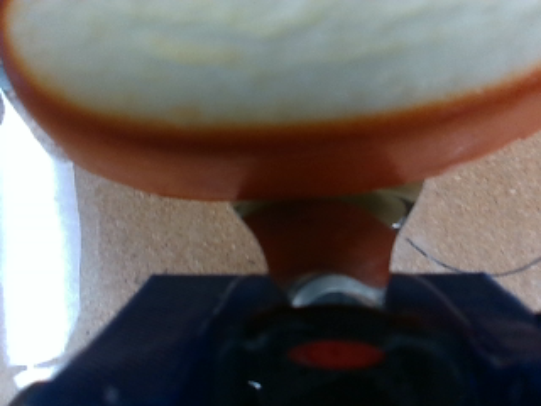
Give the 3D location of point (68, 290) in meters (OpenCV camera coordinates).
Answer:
(-0.104, 0.043, 0.257)

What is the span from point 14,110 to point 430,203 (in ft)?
0.726

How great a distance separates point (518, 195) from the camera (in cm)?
28.4

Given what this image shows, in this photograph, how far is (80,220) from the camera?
0.261 m

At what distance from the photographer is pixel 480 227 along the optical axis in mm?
280

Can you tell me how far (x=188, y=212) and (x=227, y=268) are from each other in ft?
0.115

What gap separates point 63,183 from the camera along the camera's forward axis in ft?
0.861

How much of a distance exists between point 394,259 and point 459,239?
3.7cm

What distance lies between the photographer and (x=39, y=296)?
0.255m

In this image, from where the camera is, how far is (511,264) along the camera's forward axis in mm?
279

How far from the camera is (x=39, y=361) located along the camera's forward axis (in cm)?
25.2

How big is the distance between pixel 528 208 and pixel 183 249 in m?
0.187

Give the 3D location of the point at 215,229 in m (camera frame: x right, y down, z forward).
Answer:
(-0.033, 0.014, 0.267)

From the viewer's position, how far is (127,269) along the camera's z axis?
0.260 m

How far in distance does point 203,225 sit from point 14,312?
0.327ft

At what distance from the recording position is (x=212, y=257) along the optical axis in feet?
0.869

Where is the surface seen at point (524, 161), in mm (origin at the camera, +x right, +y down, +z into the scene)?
(135, -22, 287)

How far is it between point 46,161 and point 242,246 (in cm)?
10.8
